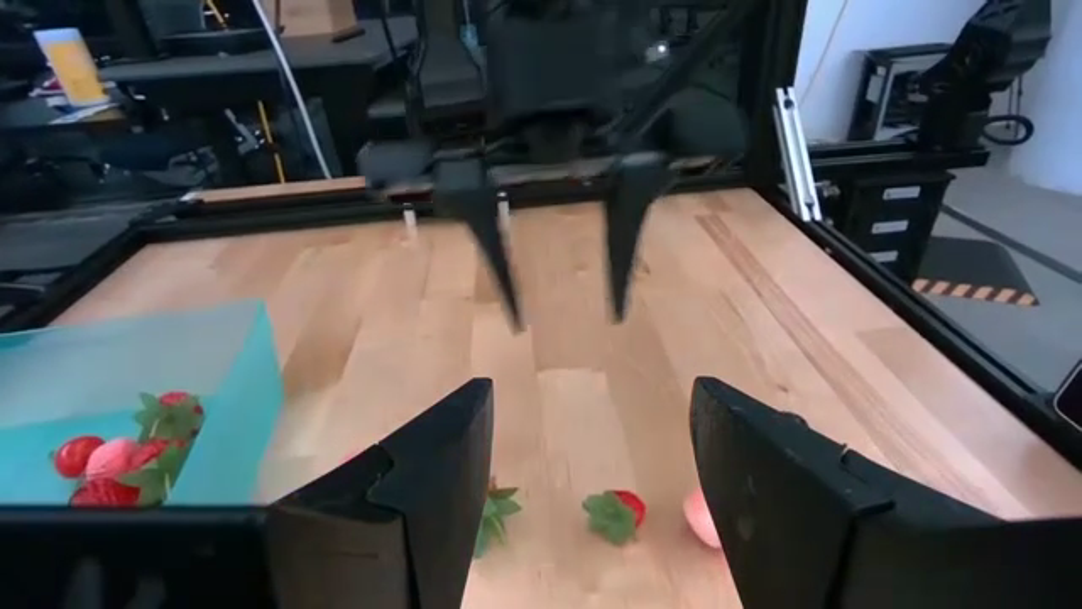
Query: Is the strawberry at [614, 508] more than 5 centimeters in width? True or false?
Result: false
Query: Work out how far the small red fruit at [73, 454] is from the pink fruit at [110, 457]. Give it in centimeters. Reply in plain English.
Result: The distance is about 3.4 centimeters.
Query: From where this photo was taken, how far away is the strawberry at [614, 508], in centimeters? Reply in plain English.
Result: I'd estimate 26.3 centimeters.
